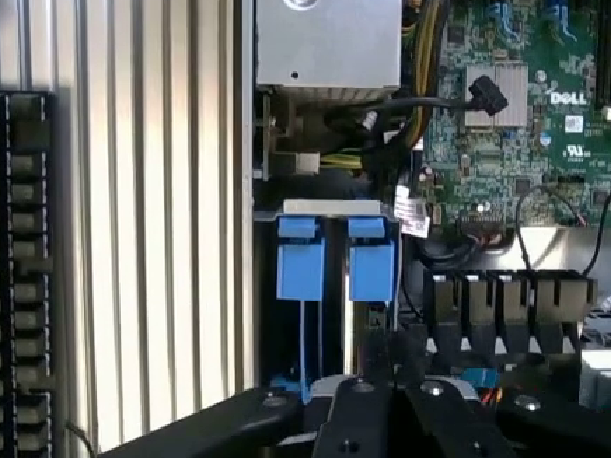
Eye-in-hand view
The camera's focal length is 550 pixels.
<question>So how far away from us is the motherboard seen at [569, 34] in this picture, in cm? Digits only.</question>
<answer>35.6</answer>
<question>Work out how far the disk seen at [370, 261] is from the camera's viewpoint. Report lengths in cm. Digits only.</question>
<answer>25.9</answer>
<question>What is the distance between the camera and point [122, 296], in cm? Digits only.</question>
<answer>43.2</answer>
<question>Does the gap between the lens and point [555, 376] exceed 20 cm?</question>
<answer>yep</answer>
